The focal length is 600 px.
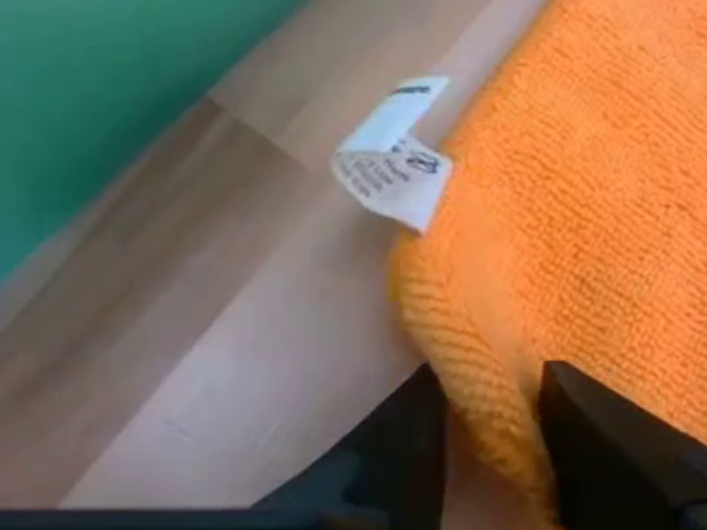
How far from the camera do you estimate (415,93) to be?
11.6 centimetres

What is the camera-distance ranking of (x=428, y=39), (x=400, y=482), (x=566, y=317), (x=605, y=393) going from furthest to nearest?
1. (x=428, y=39)
2. (x=566, y=317)
3. (x=605, y=393)
4. (x=400, y=482)

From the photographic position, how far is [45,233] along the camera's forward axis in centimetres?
11.1

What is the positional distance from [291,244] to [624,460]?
72 millimetres

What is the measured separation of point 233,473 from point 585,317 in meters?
0.068

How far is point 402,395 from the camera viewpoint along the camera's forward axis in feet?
0.291

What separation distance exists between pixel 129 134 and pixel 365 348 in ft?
0.183

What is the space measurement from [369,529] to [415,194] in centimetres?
6.4

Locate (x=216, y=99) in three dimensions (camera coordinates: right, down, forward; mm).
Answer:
(-26, -32, 124)

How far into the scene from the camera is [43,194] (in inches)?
4.09

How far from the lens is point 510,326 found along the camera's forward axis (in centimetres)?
10.3

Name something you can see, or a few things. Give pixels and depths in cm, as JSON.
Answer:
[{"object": "white label", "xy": [393, 155], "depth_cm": 10.1}]

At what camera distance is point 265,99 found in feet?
0.412

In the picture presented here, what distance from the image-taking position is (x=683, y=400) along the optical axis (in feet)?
0.338

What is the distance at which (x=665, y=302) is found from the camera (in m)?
0.108

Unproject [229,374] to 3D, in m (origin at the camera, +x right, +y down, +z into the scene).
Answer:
(-0.021, 0.019, 0.109)

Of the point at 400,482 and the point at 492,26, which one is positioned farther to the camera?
the point at 492,26

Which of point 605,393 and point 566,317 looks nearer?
point 605,393
